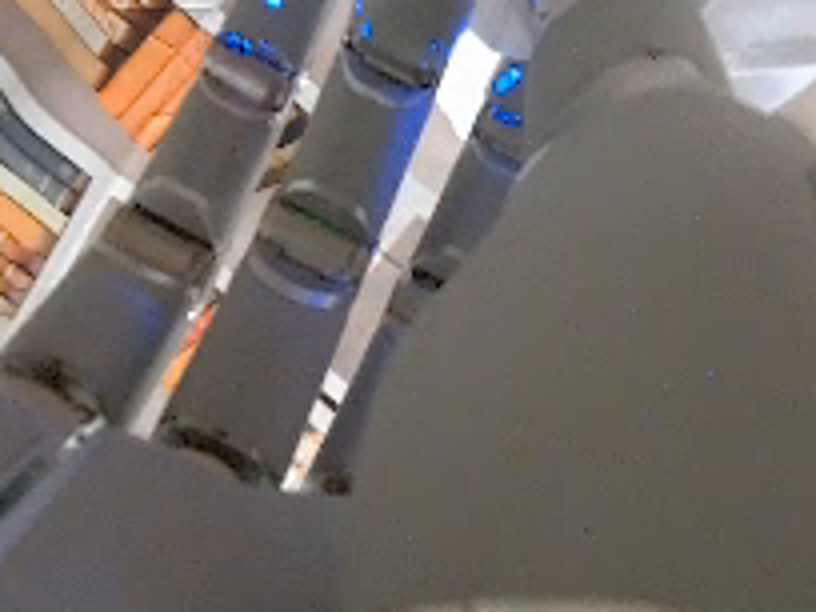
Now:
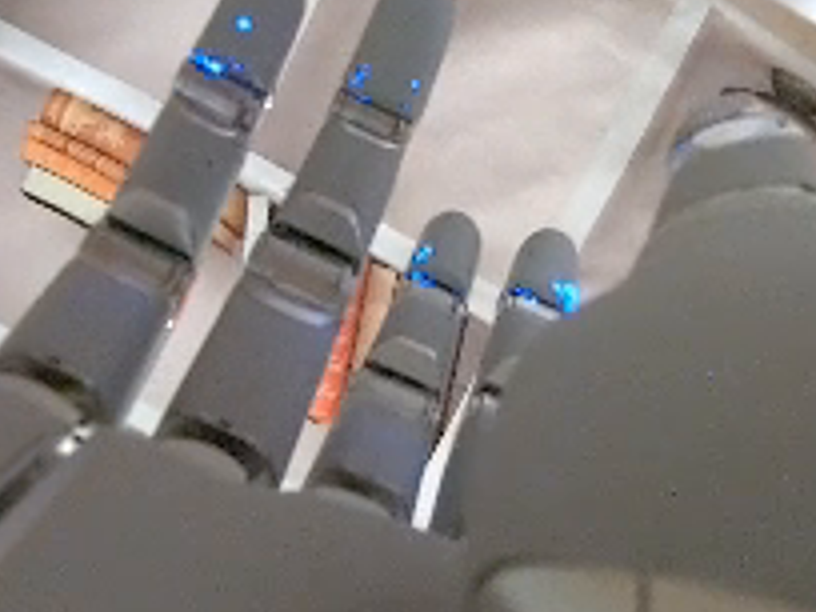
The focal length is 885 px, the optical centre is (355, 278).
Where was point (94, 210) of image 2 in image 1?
hidden
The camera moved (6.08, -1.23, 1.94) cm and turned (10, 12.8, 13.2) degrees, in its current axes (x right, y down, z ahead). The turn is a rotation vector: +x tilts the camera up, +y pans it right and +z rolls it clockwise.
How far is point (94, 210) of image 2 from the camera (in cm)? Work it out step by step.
Match in image 1: hidden, so can't triangulate
Estimated depth: about 49.2 cm
